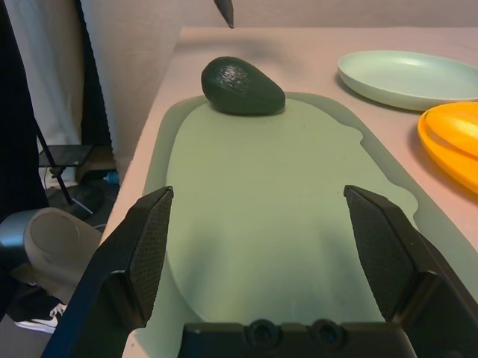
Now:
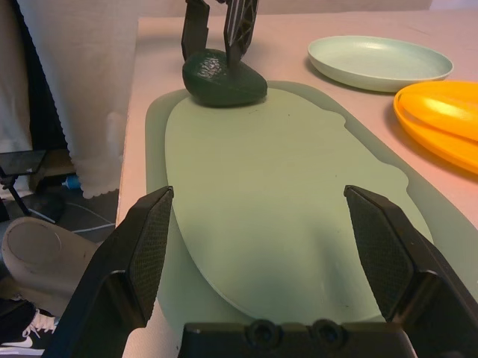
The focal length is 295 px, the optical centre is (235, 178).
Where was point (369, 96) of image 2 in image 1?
[395, 114]
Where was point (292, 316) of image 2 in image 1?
hidden
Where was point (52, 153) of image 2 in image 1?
[98, 149]
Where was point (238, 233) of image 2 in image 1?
[220, 238]
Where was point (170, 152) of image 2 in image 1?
[176, 154]
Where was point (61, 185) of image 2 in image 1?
[103, 179]
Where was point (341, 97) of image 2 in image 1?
[365, 113]
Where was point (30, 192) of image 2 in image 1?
[75, 183]
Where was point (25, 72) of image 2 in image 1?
[83, 74]
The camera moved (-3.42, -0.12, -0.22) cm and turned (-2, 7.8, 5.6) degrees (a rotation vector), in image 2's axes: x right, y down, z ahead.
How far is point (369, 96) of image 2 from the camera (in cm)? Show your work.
Match in image 1: (395, 114)
Lens distortion: small
Without the rotation = (395, 114) rotated by (2, -7.8, -5.6) degrees = (341, 95)
Disparity in x = 341 - 369 = -28 px
Pixels from centre = 341 - 235 = 106 px
Depth = (focal length · move right - pixels from centre · move ahead) / disparity = (295 · (-3.42) - 106 · (-0.22)) / (-28) = (-1008.9 - (-23.32)) / (-28) = -985.58 / (-28) = 35.2 cm
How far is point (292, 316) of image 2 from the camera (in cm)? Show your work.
Match in image 1: hidden, so can't triangulate
Depth by eye ≈ 15.1 cm
